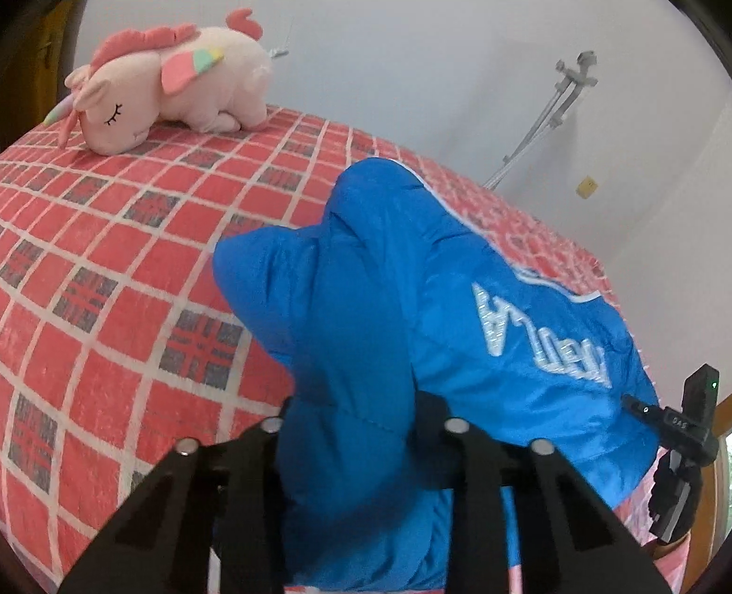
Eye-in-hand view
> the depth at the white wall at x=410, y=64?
65.7 centimetres
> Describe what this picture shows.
A gripper holds part of a blue garment lying on a red checked bed, with a plush toy at the back and another black gripper at the right.
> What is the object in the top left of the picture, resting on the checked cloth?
A plush unicorn toy
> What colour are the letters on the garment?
The letters are white or silvery.
